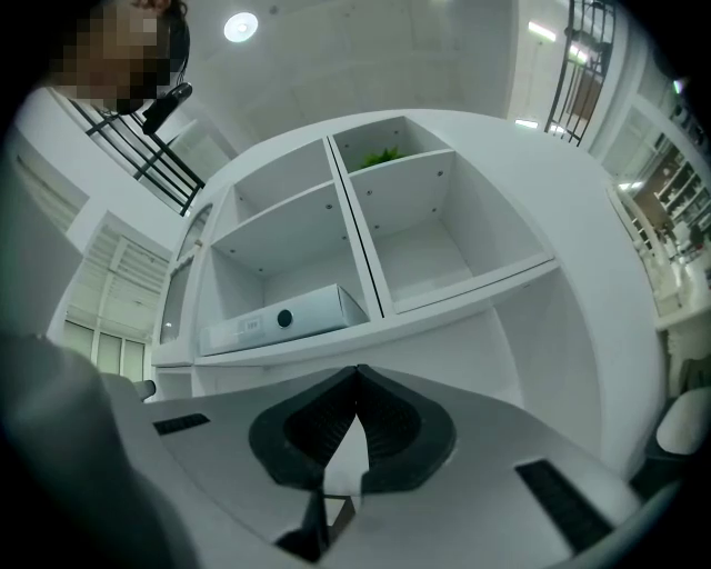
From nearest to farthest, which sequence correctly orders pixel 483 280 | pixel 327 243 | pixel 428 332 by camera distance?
pixel 483 280
pixel 428 332
pixel 327 243

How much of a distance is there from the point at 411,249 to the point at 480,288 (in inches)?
12.85

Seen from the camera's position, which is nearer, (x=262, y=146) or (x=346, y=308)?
(x=346, y=308)

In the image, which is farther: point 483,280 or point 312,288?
point 312,288

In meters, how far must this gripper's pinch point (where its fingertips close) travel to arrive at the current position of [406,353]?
0.341

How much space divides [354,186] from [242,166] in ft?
5.866

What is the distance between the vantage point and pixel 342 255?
0.543m

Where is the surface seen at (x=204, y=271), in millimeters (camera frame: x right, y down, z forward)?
(-398, -30, 347)

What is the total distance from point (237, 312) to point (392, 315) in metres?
0.457

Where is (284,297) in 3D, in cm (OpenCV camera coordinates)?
(-24.6, 4.7, 53.8)

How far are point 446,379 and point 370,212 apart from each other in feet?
1.536

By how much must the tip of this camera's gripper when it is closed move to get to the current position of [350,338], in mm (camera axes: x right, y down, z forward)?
(-2, 15, 95)

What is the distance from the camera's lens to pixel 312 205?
1.214 feet

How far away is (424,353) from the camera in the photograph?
0.384 m

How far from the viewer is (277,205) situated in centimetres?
35.3

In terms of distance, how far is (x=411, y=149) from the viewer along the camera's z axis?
0.485 m

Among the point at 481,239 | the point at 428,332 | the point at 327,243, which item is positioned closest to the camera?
the point at 481,239

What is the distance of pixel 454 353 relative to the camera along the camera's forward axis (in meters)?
0.365

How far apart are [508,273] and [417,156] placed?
307mm

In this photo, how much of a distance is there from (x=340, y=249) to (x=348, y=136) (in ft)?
1.302

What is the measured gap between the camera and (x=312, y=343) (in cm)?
20.8

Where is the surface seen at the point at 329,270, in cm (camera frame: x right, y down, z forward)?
(-9.1, -4.1, 53.2)

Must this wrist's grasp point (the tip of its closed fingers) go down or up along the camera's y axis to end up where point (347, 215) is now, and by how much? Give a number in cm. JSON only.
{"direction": "up", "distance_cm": 17.4}

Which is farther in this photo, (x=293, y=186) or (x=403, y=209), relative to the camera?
(x=293, y=186)

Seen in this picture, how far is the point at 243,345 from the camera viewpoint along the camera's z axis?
0.774 feet

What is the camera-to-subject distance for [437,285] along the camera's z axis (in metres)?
0.436

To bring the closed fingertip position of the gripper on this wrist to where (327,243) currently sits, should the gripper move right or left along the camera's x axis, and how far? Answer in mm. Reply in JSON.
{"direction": "left", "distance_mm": 88}
